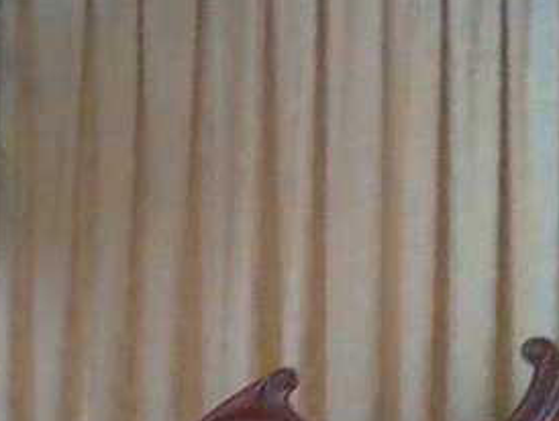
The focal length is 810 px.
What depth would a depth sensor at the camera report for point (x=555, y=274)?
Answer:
Roughly 2.21 m
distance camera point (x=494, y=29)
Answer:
Roughly 2.34 m
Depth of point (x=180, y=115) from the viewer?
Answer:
Roughly 2.37 m
